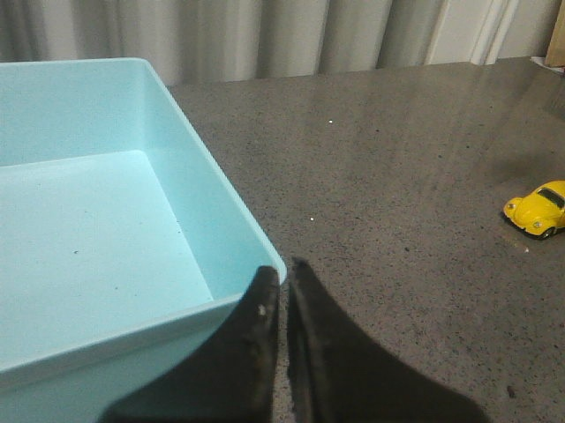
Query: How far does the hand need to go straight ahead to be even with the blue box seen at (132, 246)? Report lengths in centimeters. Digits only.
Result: 21.9
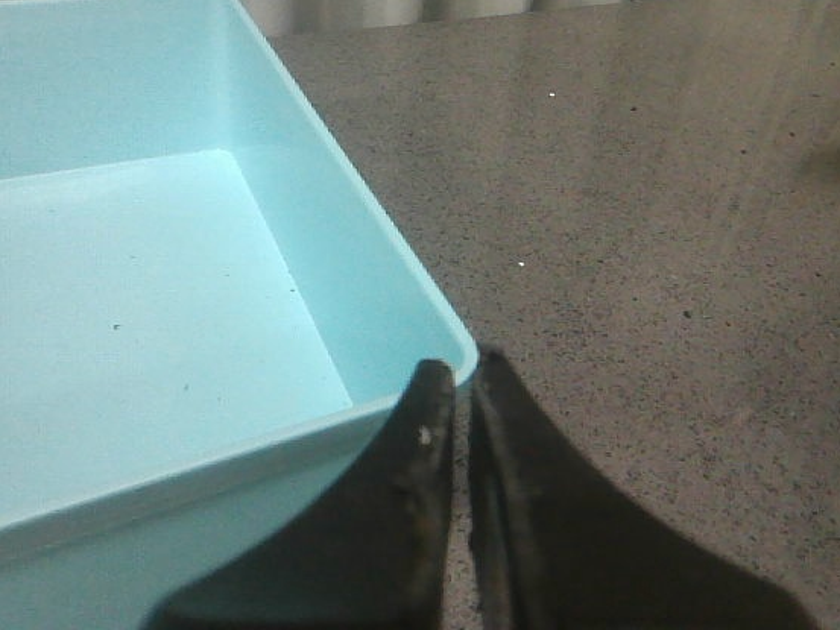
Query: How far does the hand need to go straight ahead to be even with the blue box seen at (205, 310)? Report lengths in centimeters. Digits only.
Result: 22.3
